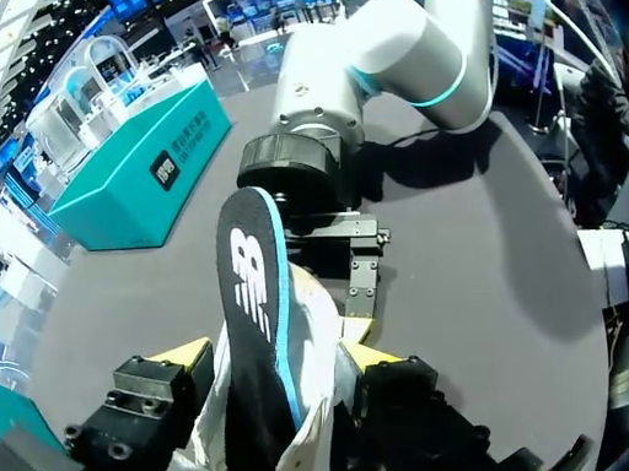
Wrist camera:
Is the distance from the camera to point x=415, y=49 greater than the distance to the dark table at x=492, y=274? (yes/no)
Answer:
No
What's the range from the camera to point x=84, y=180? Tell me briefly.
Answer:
Roughly 42cm from the viewpoint.
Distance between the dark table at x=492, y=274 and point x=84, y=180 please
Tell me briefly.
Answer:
Somewhere around 76cm.
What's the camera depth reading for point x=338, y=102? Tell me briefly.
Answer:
I'd estimate 22cm.
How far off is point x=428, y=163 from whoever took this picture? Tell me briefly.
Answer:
33cm, roughly.
